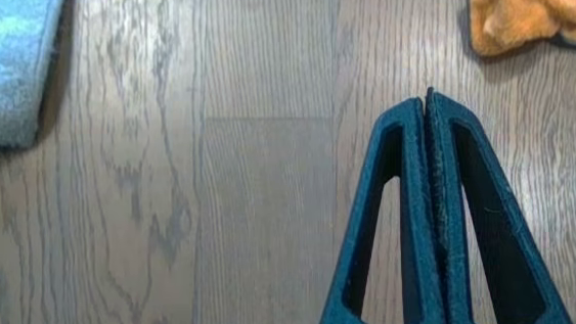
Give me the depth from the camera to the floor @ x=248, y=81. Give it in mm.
657 mm
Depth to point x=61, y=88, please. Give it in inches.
27 in
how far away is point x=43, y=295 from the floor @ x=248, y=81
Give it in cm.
28 cm
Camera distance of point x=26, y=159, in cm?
67 cm
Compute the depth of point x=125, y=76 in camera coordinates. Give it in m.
0.67 m
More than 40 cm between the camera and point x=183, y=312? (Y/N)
Y
